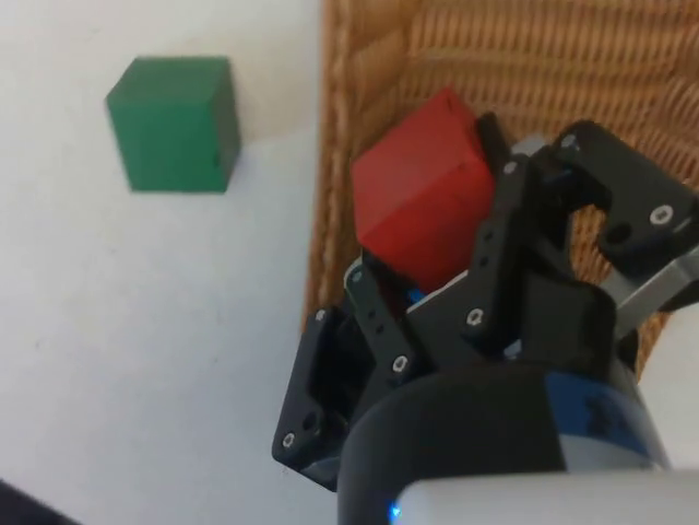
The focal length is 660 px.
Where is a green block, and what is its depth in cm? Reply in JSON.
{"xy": [170, 106], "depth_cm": 30.4}
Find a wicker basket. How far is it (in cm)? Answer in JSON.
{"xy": [542, 62], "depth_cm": 32.0}
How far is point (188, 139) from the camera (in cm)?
31.5
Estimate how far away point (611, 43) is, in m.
0.31
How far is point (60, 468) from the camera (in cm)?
58.2
